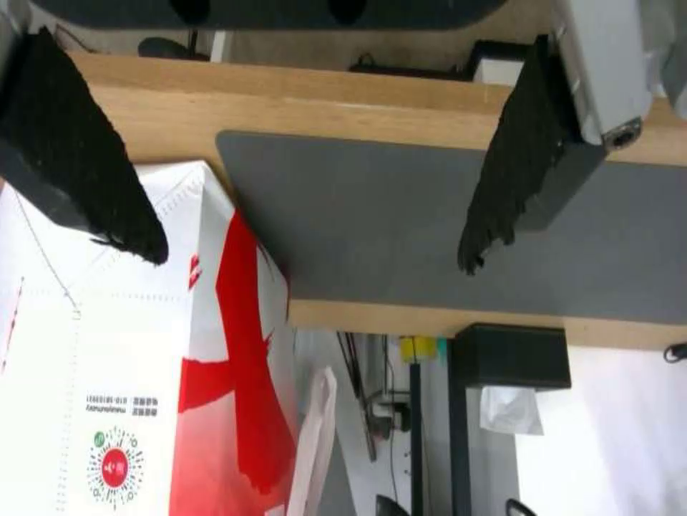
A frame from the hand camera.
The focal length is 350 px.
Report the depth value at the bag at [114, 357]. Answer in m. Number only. 0.258
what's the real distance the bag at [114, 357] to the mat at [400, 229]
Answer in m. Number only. 0.285
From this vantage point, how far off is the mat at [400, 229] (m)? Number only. 0.396
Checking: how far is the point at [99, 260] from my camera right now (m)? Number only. 0.273
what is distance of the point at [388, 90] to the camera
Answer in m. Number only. 0.246
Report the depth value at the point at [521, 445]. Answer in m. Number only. 0.840
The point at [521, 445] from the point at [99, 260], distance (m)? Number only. 0.910
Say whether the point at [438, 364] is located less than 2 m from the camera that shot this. yes
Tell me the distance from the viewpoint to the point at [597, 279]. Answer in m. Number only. 0.506
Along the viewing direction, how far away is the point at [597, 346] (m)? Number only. 0.857
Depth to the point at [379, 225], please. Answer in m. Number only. 0.391
